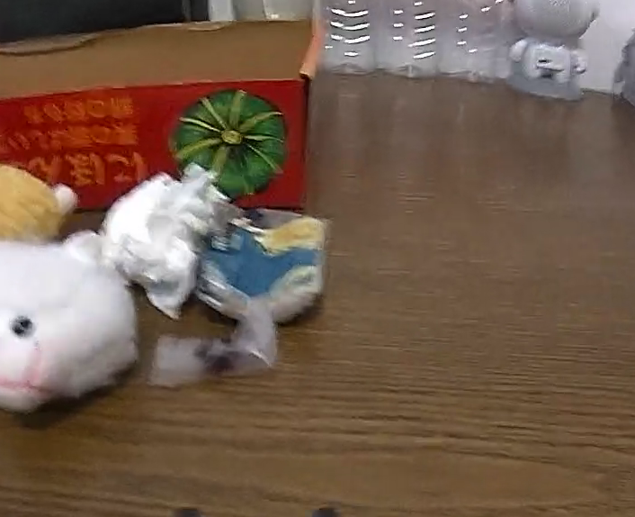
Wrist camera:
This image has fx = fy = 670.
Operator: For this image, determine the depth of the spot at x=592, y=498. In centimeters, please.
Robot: 18.2 centimeters.
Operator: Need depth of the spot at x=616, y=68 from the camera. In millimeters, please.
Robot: 686 millimeters.
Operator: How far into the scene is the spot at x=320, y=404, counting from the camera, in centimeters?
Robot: 22.0 centimeters.
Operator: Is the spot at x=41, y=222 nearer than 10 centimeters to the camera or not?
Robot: No.
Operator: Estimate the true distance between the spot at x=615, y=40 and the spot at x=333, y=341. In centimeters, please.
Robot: 60.3 centimeters.
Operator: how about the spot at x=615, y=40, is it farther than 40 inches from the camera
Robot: No.
